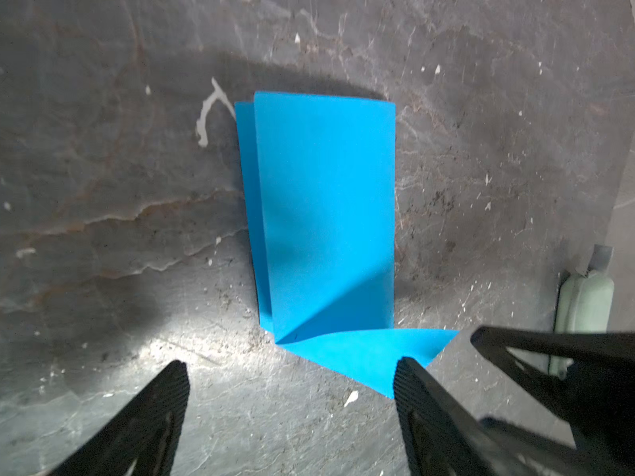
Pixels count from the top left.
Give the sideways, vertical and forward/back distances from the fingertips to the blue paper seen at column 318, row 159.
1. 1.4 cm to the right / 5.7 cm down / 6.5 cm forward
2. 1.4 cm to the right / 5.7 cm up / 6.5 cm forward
2.
